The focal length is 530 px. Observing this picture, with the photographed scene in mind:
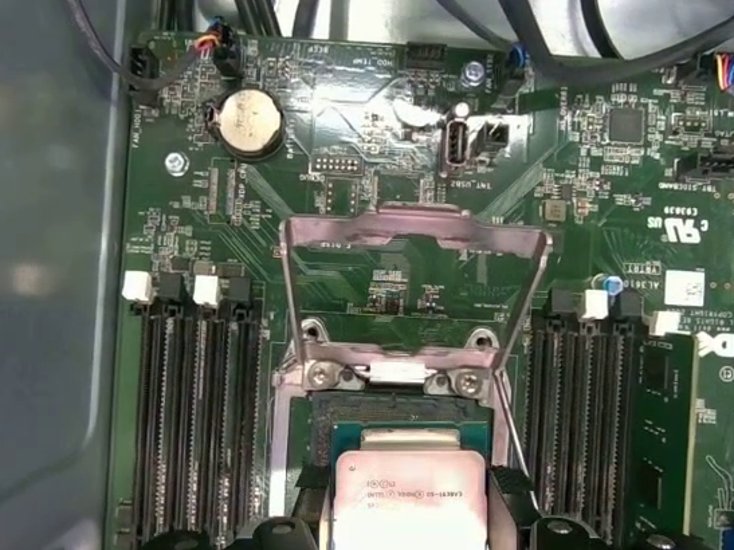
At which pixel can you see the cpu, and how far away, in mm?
(407, 507), 149 mm

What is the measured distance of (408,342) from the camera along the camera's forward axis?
0.173m

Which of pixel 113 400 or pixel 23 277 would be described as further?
pixel 113 400

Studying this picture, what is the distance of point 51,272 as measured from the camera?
14.3 centimetres

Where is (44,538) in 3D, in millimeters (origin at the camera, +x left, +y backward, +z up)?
(88, -144, -72)

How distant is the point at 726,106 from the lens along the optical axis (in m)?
0.175

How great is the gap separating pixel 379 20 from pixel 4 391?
162mm

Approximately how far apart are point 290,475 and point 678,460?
0.376 ft

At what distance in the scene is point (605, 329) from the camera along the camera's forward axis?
0.546 ft

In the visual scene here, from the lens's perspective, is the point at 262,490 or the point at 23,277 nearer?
the point at 23,277

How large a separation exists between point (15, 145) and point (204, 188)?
0.057 metres

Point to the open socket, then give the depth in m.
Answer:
(388,411), 0.159 m

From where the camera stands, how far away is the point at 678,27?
190mm

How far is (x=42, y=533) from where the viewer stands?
0.470ft

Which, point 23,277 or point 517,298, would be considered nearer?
point 23,277

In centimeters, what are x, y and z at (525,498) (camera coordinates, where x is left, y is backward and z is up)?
(-3.9, -13.0, -5.6)

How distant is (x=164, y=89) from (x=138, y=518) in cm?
14.0

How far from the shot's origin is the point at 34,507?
139 millimetres

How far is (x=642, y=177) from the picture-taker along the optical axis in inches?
6.86
